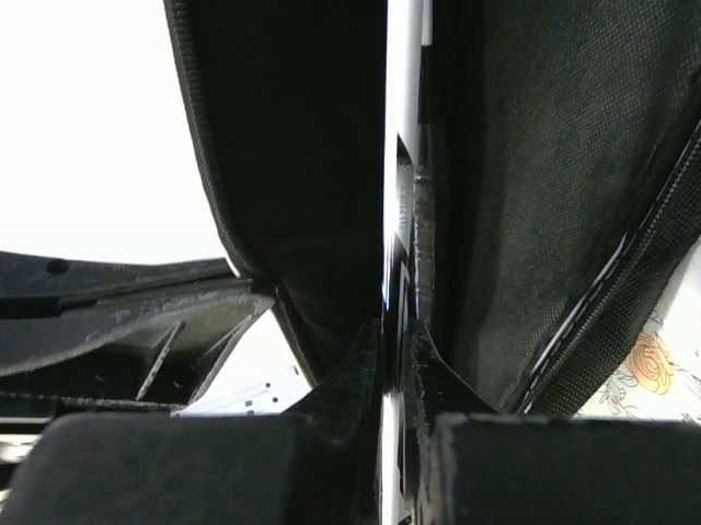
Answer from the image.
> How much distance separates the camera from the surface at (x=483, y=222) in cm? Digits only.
23.2
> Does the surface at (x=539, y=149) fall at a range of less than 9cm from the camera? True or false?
False.
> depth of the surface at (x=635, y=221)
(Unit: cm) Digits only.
15.9
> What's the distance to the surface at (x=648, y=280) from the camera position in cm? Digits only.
16.3
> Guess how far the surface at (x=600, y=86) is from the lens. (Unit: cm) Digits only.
16.0
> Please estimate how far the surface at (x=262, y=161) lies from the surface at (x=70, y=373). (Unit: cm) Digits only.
11.5
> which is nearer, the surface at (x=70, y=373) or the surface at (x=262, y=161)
surface at (x=262, y=161)
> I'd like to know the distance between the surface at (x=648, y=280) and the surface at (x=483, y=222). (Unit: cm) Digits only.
8.5
